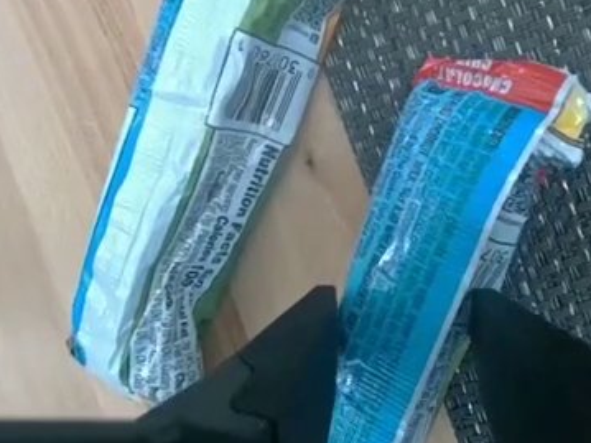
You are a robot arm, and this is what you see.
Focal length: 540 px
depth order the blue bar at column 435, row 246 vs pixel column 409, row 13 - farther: pixel column 409, row 13
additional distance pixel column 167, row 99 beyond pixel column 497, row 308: 0.020 m
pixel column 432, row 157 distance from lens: 0.094 m
